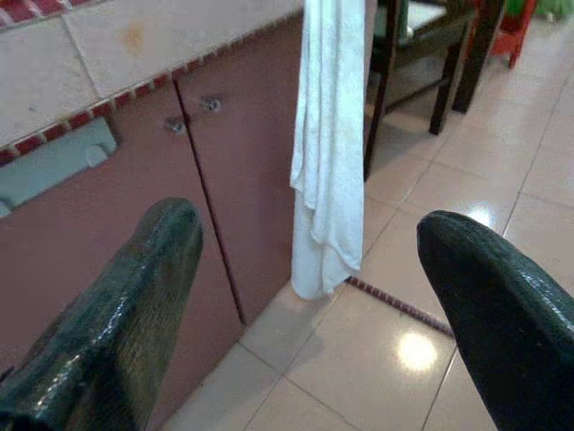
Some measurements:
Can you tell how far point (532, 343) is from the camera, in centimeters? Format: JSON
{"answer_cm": 6.2}
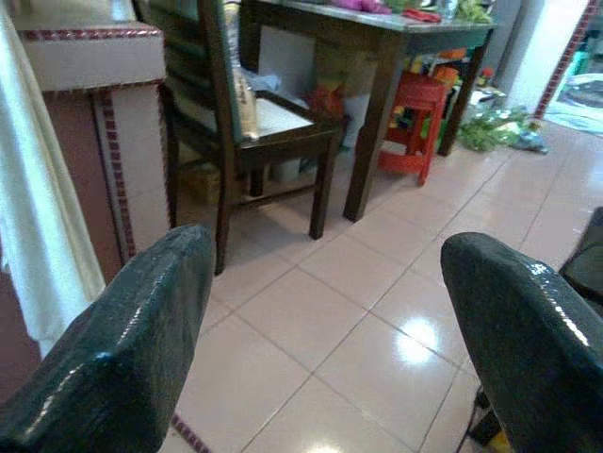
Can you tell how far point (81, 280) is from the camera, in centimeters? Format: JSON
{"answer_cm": 63.2}
